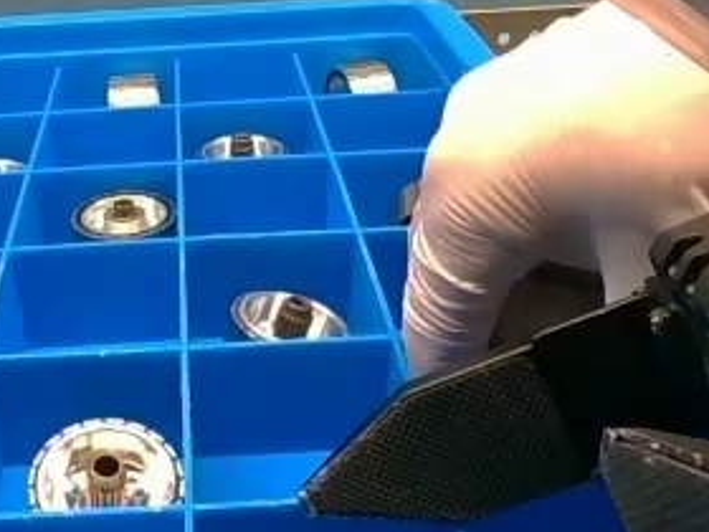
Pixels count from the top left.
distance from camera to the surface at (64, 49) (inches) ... 15.7
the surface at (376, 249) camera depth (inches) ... 11.3
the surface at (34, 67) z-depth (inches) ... 15.4
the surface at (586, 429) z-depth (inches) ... 6.5
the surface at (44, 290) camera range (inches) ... 10.8
